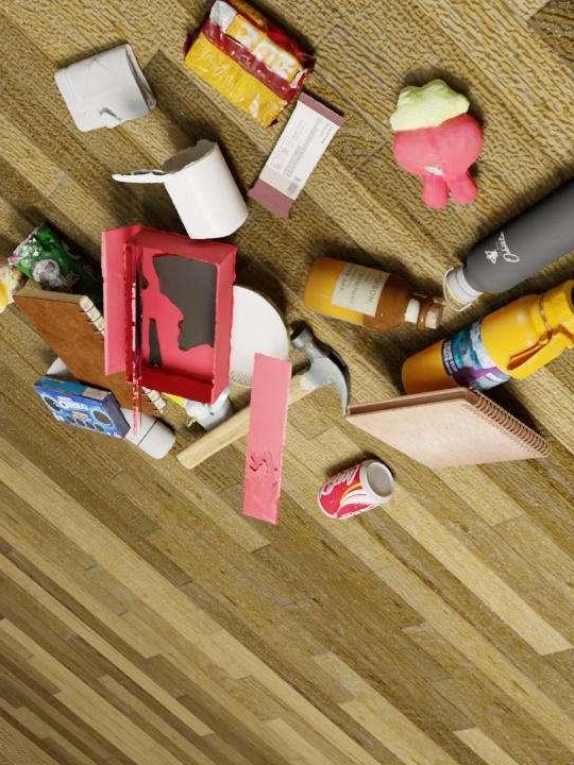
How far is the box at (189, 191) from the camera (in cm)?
112.2
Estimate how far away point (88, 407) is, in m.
1.46
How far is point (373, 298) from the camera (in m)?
1.11
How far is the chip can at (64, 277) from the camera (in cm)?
136.4
